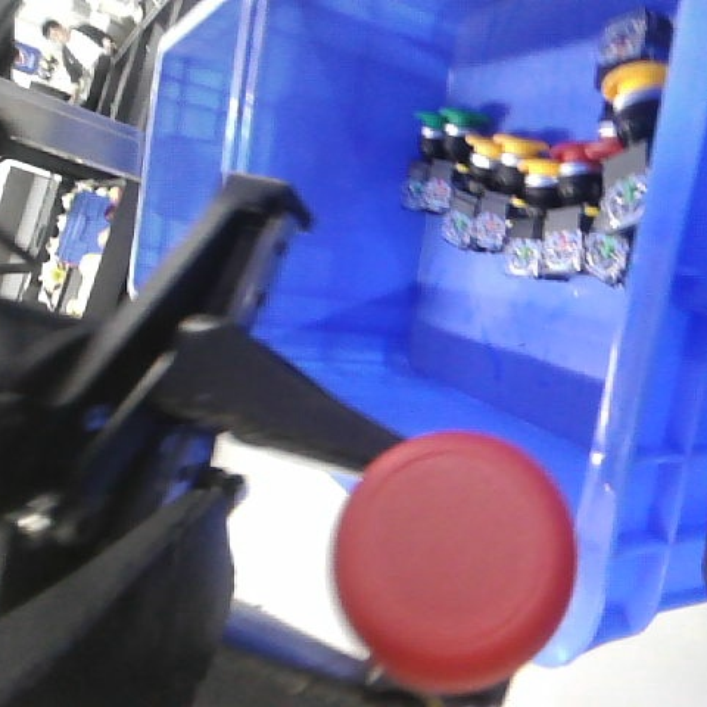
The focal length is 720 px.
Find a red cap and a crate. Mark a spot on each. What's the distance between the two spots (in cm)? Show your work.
Red cap: at (455, 553), depth ~ 10.4 cm
Crate: at (632, 386), depth ~ 19.4 cm
Gap across the image ~ 5.1 cm
Depth gap = 19.4 - 10.4 = 9.0 cm
Distance = sqrt(gap across the image**2 + depth gap**2) = sqrt(5.1**2 + 9.0**2) = 10.3 cm
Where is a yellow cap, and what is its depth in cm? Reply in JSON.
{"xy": [637, 74], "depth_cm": 34.6}
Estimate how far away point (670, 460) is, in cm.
20.4
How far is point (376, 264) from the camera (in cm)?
60.1
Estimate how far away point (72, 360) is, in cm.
15.4
